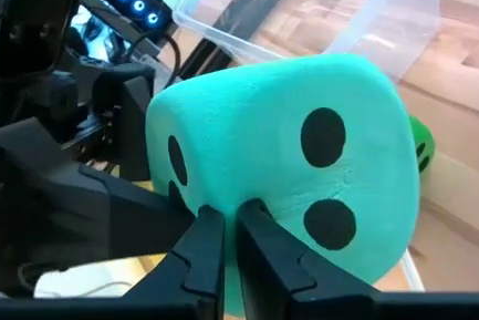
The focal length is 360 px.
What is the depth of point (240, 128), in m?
0.103
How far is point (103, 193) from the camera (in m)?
0.119
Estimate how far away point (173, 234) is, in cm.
12.2
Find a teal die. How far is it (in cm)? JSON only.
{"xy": [284, 132], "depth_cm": 10.8}
